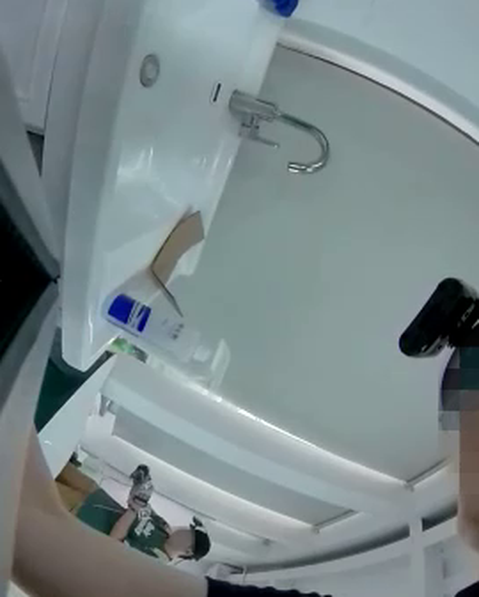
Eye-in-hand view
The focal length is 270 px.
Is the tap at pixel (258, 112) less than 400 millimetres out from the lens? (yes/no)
No

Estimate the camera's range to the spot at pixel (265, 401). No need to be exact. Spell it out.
One thousand three hundred forty-five millimetres

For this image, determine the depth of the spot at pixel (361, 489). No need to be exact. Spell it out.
One thousand three hundred seventy-seven millimetres

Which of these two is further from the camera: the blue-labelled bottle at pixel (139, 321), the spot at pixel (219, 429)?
The spot at pixel (219, 429)

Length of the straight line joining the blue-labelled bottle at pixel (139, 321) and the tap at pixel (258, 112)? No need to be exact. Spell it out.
Five hundred twenty-four millimetres

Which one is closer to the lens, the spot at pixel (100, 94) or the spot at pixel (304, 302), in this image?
The spot at pixel (100, 94)

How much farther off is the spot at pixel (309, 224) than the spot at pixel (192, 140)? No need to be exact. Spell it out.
Three hundred forty-nine millimetres

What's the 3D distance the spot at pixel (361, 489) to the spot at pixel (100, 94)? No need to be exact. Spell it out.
One thousand nine hundred seventy-two millimetres

